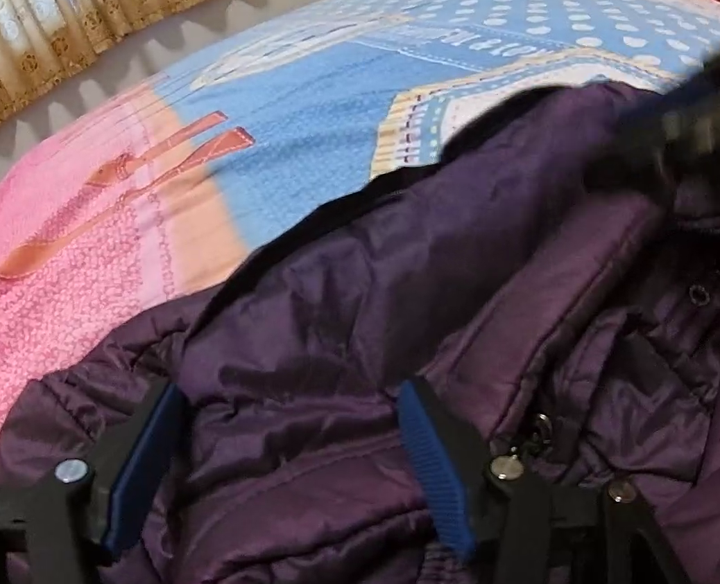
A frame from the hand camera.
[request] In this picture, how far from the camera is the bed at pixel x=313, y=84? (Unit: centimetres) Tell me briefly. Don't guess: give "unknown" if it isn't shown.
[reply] The camera is 41.9 centimetres from the bed at pixel x=313, y=84.
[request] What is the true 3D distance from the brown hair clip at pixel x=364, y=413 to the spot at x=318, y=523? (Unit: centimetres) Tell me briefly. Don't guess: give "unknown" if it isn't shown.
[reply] unknown
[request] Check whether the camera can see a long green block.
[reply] no
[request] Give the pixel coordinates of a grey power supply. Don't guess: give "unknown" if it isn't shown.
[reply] unknown
